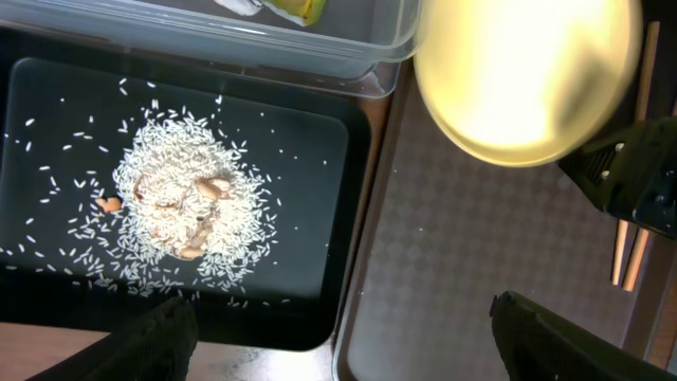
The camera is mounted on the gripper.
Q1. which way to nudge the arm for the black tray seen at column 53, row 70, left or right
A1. Left

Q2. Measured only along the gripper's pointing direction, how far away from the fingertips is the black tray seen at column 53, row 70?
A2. Approx. 18.7 cm

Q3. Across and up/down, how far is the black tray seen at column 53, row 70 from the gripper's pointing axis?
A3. 20.7 cm left, then 4.2 cm up

